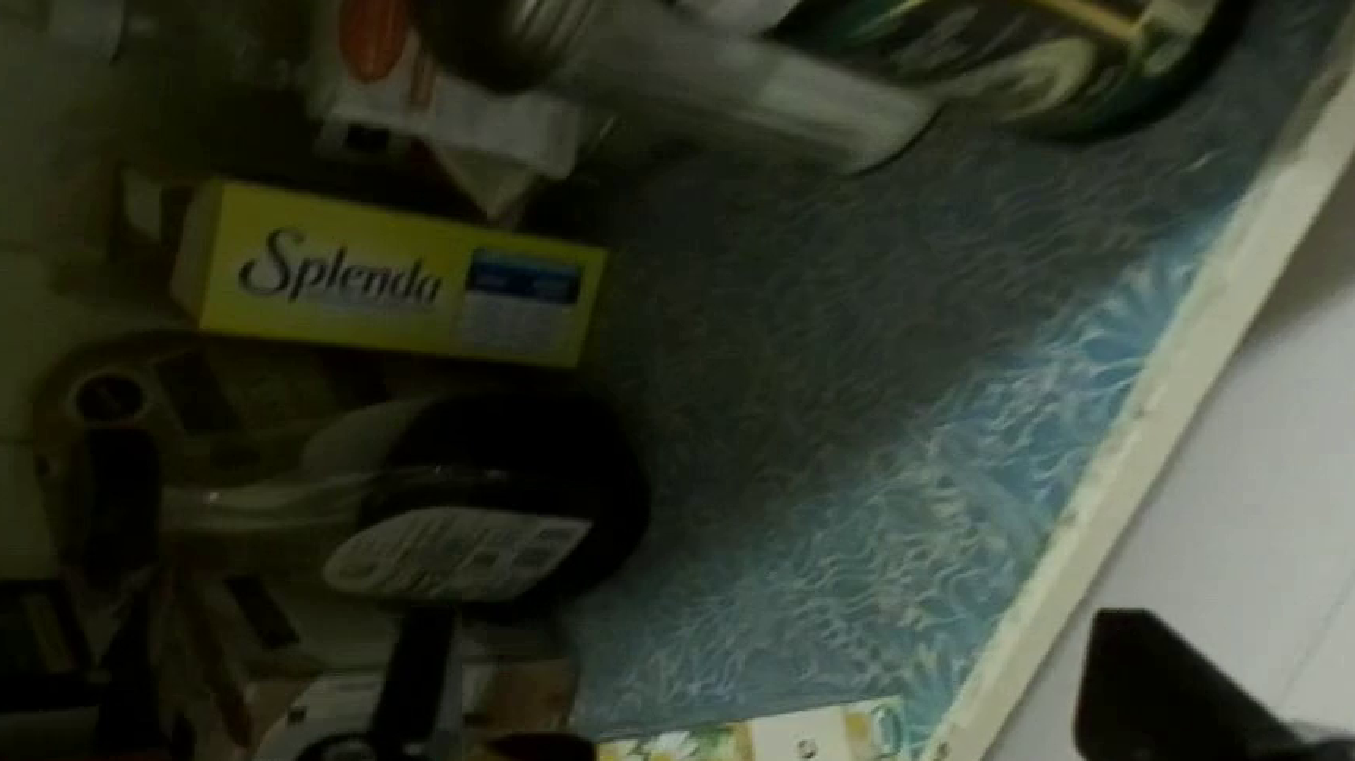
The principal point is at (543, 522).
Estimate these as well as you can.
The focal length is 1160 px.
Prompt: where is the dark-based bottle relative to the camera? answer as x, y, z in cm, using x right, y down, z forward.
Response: -1.4, -0.6, 37.1

